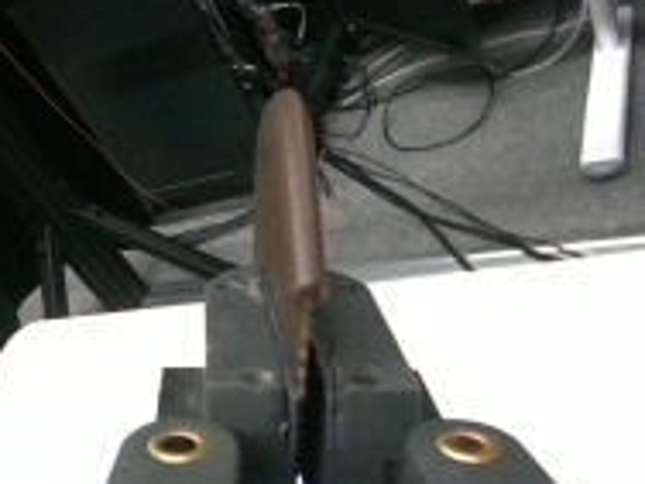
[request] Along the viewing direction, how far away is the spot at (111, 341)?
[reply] 0.53 meters.
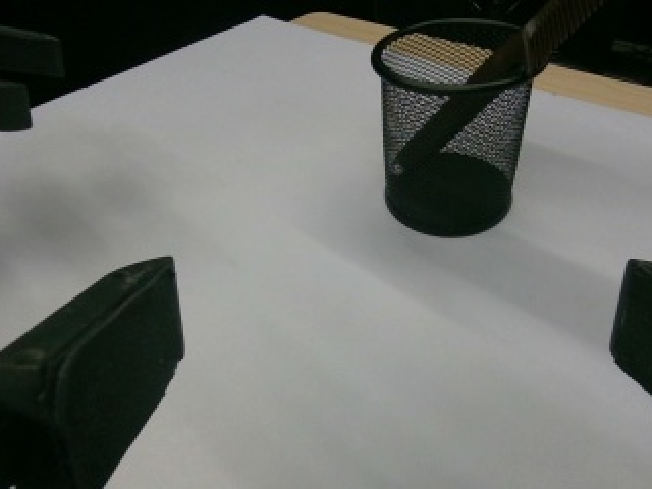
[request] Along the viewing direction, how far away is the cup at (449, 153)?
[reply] 0.23 meters.
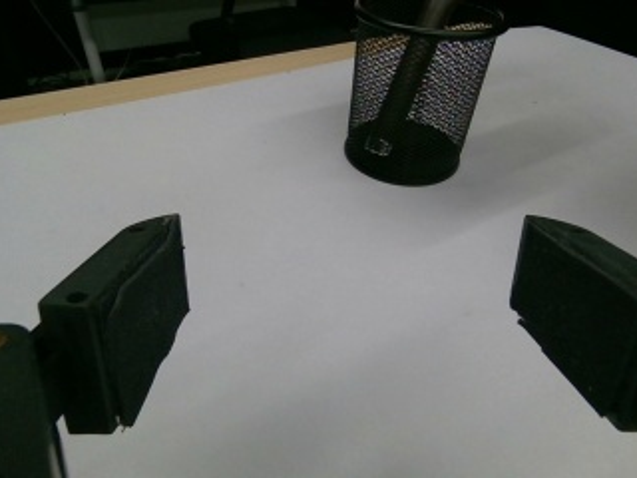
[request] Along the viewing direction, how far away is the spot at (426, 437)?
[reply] 0.17 meters.
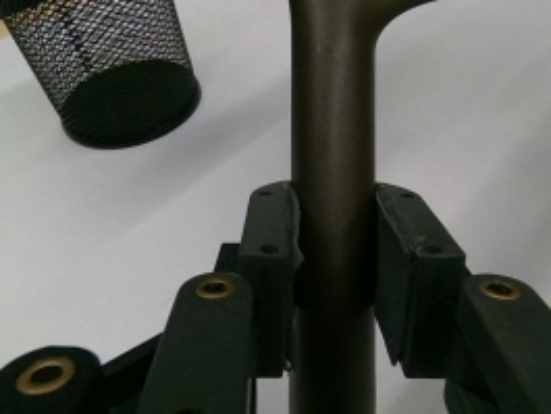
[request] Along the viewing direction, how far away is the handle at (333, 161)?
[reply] 0.08 meters.
